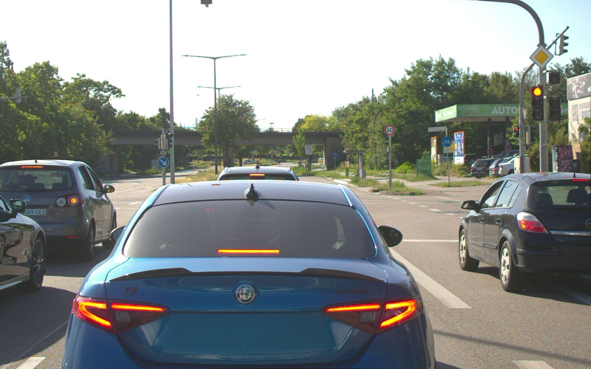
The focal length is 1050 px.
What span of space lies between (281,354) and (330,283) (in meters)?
0.37

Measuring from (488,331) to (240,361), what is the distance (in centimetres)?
573

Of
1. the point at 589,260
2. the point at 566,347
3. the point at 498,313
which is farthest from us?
the point at 589,260

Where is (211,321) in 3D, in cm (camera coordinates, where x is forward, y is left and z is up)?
(435, 34, -58)

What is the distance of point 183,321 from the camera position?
457 cm

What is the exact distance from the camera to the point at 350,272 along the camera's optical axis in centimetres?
480

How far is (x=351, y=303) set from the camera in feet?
15.1

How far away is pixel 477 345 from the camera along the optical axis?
9.06 meters

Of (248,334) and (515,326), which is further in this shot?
(515,326)

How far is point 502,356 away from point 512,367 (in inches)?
20.2

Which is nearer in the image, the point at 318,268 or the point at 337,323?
the point at 337,323

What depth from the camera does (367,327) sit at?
4.64 meters

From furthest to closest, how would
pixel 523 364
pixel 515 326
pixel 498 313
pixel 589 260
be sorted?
pixel 589 260 → pixel 498 313 → pixel 515 326 → pixel 523 364

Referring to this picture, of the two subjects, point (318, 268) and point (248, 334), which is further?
point (318, 268)

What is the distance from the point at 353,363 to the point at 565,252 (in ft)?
26.4

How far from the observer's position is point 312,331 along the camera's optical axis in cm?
465

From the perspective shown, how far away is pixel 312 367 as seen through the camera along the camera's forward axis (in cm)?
455

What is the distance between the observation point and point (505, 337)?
31.0ft

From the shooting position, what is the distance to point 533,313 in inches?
434

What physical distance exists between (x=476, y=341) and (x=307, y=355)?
4.87 metres

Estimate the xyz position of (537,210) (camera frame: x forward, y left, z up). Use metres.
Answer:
(12.32, -2.85, -0.35)

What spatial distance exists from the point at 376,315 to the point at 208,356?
753 millimetres

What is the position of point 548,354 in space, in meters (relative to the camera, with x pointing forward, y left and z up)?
(8.69, -2.10, -1.42)
